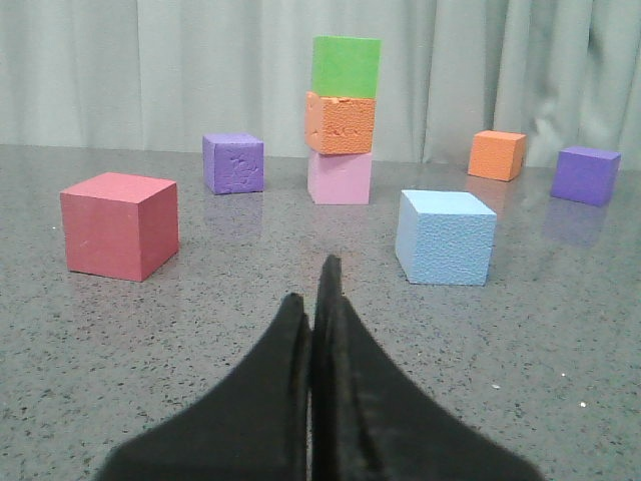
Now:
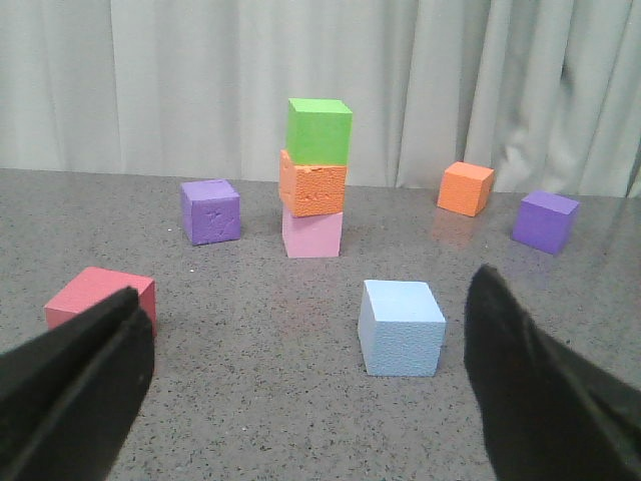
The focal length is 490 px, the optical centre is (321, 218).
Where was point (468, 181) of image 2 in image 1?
[500, 143]
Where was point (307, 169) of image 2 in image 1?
[335, 100]
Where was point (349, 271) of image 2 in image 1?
[380, 213]
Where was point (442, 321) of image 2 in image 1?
[491, 214]
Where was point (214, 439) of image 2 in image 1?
[243, 324]
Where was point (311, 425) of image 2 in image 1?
hidden
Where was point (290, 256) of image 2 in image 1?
[318, 202]
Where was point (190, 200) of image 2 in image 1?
[213, 144]
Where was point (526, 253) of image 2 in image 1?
[569, 205]
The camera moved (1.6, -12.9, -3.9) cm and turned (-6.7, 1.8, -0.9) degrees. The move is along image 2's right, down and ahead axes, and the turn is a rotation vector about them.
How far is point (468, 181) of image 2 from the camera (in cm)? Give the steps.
Same point in image 1: (500, 143)
Lens distortion: small
With the camera's turn undone = (500, 143) rotated by (6.7, -1.8, 0.9) degrees = (489, 87)
Parallax in y = 87 - 181 = -94 px
Pixels from centre = 87 - 218 = -131 px
Depth = (focal length · move down - pixels from centre · move ahead) / parallax = (490 · (-12.9) - (-131) · (-3.9)) / (-94) = (-6321 - 510.9) / (-94) = -6831.9 / (-94) = 72.7 cm
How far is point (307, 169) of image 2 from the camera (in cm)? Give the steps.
Same point in image 1: (335, 100)
Lens distortion: small
With the camera's turn undone = (335, 100) rotated by (6.7, -1.8, 0.9) degrees = (322, 38)
Parallax in y = 38 - 169 = -131 px
Pixels from centre = 38 - 218 = -180 px
Depth = (focal length · move down - pixels from centre · move ahead) / parallax = (490 · (-12.9) - (-180) · (-3.9)) / (-131) = (-6321 - 702) / (-131) = -7023 / (-131) = 53.6 cm
